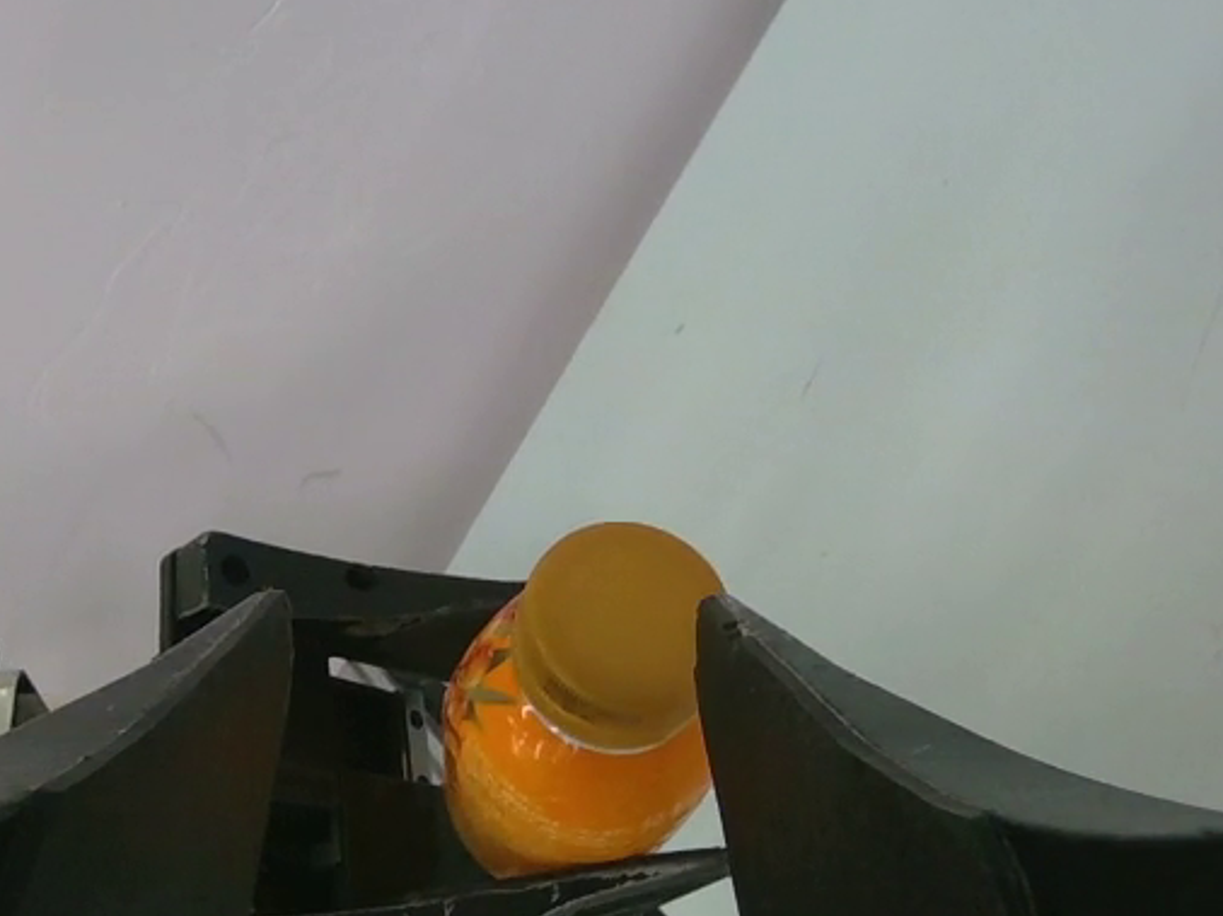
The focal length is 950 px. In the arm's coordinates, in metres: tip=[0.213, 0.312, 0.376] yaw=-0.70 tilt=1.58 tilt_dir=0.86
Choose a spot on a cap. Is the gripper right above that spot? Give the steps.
Cap: pixel (617, 629)
Going straight down, the gripper lands at: (652, 701)
Offset right in the picture ~ -0.002 m
Offset up in the picture ~ 0.013 m
Picture right, in the arm's axes = (cos(yaw), sin(yaw)) = (cos(-0.70), sin(-0.70)) = (0.765, -0.644)
Picture up, in the arm's axes = (-sin(yaw), cos(yaw)) = (0.644, 0.765)
Move = offset right * picture right + offset up * picture up = -0.002 * (0.765, -0.644) + 0.013 * (0.644, 0.765) = (0.007, 0.011) m
Target = tip + move = (0.213, 0.312) + (0.007, 0.011) = (0.220, 0.323) m
Length of the move = sqrt(0.007**2 + 0.011**2) = 0.013 m
Lined up (within 0.02 m)? 0.013 < 0.02, so yes
